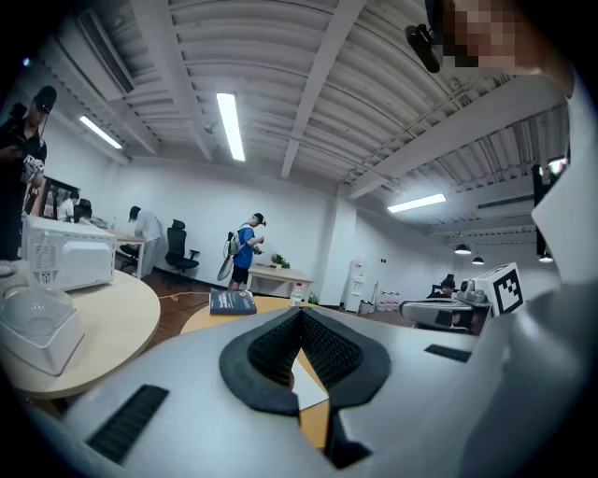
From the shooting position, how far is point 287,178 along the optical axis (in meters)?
3.033

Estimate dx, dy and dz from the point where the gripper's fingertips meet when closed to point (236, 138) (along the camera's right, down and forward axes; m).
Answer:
(-0.835, -1.366, 1.410)

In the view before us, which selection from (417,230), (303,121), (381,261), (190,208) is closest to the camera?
(303,121)

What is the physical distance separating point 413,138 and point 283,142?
214.1 cm

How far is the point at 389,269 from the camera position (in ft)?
12.200

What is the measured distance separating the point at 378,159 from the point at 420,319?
110.38 inches

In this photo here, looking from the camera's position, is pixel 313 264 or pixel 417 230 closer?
pixel 313 264

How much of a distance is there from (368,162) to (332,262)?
7.131 feet

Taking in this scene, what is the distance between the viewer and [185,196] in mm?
2512

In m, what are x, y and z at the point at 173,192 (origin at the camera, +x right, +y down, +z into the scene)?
(-2.827, -1.030, 2.428)

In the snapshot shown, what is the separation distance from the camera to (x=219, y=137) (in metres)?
2.222

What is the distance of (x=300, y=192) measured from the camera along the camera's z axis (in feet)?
10.268

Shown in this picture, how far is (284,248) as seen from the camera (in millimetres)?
3031

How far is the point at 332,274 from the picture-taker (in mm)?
3027

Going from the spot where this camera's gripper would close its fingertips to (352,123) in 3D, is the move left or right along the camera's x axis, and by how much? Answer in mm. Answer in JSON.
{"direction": "right", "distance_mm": 723}

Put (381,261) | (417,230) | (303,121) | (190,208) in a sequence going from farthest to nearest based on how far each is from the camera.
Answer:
(417,230) > (381,261) > (190,208) > (303,121)

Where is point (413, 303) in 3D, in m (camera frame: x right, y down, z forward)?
(0.172, 0.099, 0.169)

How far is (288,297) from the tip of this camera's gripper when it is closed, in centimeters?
317.6

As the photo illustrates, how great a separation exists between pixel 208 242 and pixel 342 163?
3.174m

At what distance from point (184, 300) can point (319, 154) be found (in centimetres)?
346.3

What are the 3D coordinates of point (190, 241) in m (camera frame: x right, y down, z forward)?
(-2.325, 0.053, 2.536)

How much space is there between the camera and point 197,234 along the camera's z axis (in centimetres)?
258.4

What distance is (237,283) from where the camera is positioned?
6.867 feet

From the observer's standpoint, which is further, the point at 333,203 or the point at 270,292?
the point at 333,203

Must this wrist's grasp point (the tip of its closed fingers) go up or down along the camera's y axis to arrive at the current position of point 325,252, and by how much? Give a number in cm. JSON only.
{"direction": "down", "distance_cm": 26.2}

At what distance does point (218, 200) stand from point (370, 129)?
305.4cm
